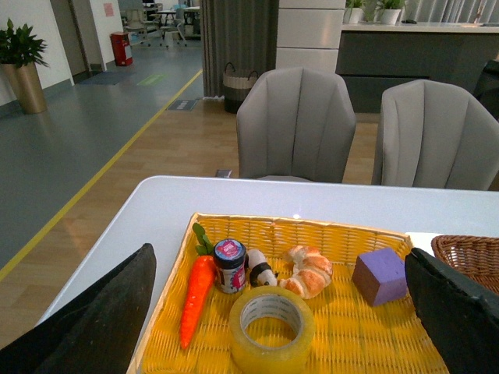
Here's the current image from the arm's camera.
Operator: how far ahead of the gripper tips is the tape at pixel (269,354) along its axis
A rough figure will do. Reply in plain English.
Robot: Depth-wise, along the approach, the tape at pixel (269,354) lies in front of the fingers by 14 centimetres.
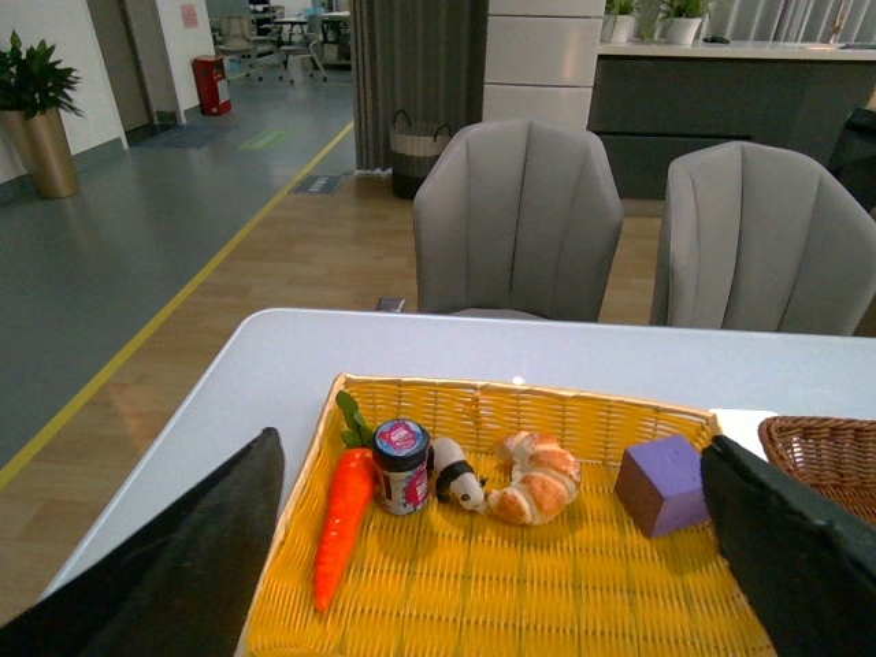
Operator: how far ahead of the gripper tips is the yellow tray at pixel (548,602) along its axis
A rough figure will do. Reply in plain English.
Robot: Depth-wise, along the approach, the yellow tray at pixel (548,602) lies in front of the fingers by 19 centimetres.
